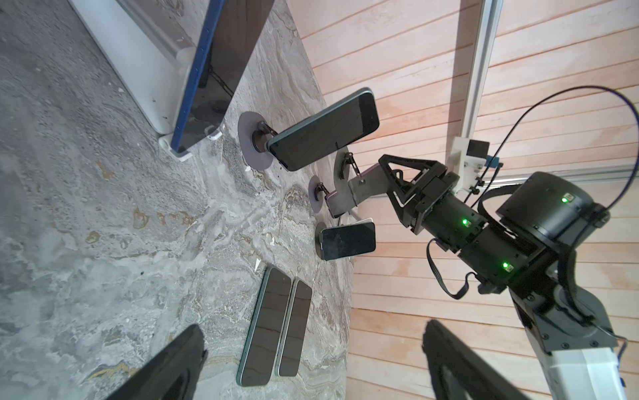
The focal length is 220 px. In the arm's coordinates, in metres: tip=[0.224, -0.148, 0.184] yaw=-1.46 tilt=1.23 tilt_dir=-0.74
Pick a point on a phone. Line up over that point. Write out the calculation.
Phone: at (349, 120)
Spot straight below the gripper: (95, 303)
Error right in the image ~ 0.165 m
Error up in the image ~ 0.190 m
Image right, in the arm's axes = (cos(yaw), sin(yaw)) = (cos(-1.46), sin(-1.46)) = (0.111, -0.994)
Image up, in the arm's axes = (-sin(yaw), cos(yaw)) = (0.994, 0.111)
Move = error right * image right + error up * image up = 0.165 * (0.111, -0.994) + 0.190 * (0.994, 0.111) = (0.207, -0.143) m
Goal = tip + move = (0.224, -0.148) + (0.207, -0.143) = (0.431, -0.291) m
Distance to move = sqrt(0.207**2 + (-0.143)**2) = 0.252 m
Lined up to begin with (within 0.02 m)? 0.252 >= 0.02, so no
